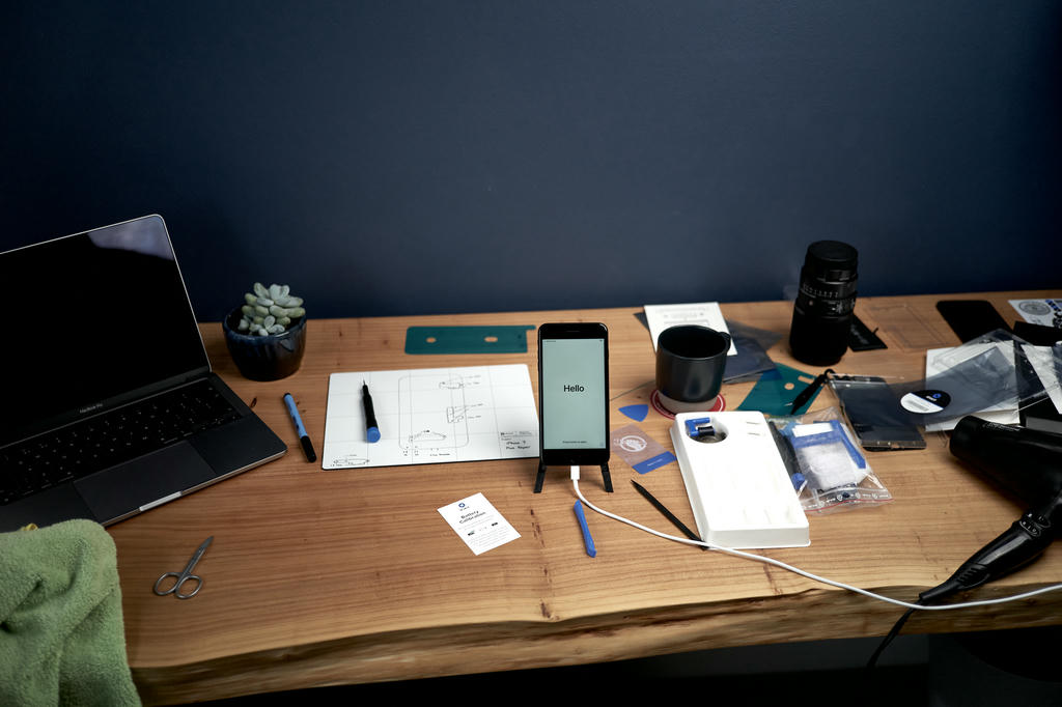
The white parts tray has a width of ninety-nine millimetres.
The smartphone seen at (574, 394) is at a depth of one thousand sixteen millimetres.
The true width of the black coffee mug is seventy millimetres.
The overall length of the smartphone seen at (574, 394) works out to one hundred thirty-three millimetres.
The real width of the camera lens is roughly sixty-four millimetres.
